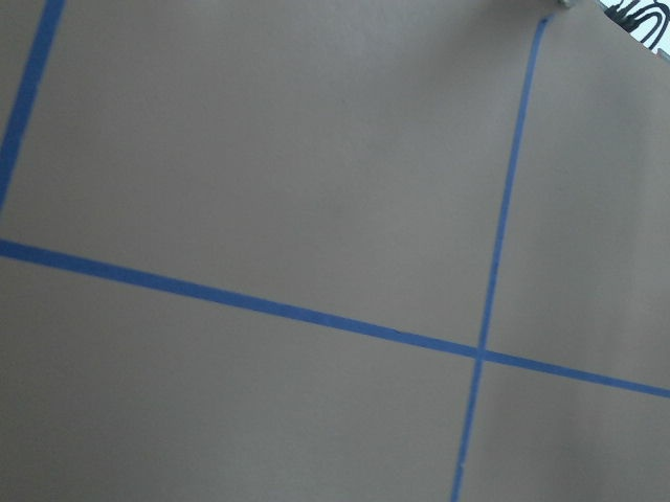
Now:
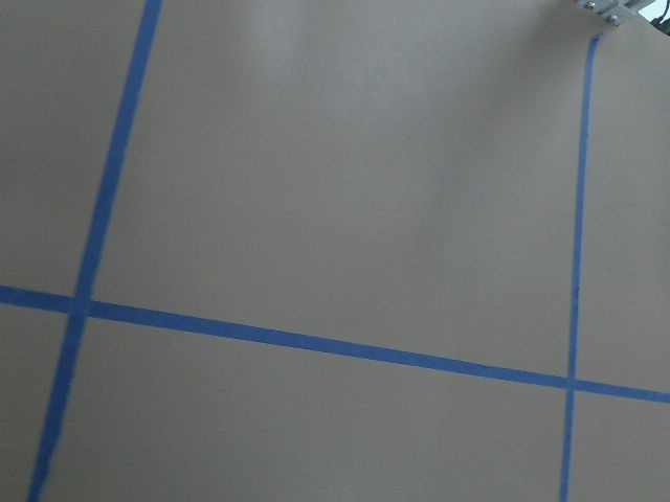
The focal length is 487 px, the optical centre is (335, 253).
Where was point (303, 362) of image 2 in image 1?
[215, 315]
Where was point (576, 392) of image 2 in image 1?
[484, 362]
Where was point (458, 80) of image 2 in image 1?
[400, 47]
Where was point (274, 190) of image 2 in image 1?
[198, 142]
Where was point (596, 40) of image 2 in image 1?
[545, 21]
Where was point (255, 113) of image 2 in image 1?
[183, 59]
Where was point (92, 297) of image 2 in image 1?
out of view
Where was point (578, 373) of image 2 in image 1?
[488, 345]
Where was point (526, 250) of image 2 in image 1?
[451, 223]
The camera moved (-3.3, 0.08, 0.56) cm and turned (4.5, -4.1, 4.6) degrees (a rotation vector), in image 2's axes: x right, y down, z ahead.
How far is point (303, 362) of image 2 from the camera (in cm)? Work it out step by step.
Match in image 1: (215, 315)
Lens distortion: small
With the camera's turn undone = (215, 315) rotated by (-4.5, 4.1, -4.6) degrees = (257, 361)
Shift in x = 257 - 303 = -46 px
Pixels from centre = 257 - 335 = -78 px
Depth = (focal length · move right - pixels from centre · move ahead) / shift = (487 · (-3.3) - (-78) · 0.56) / (-46) = (-1607.1 - (-43.68)) / (-46) = -1563.42 / (-46) = 34.0 cm
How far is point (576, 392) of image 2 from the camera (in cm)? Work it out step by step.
Match in image 1: (484, 362)
Lens distortion: small
With the camera's turn undone = (484, 362) rotated by (-4.5, 4.1, -4.6) degrees = (537, 392)
Shift in x = 537 - 576 = -39 px
Pixels from centre = 537 - 335 = 202 px
Depth = (focal length · move right - pixels from centre · move ahead) / shift = (487 · (-3.3) - 202 · 0.56) / (-39) = (-1607.1 - 113.12) / (-39) = -1720.22 / (-39) = 44.1 cm
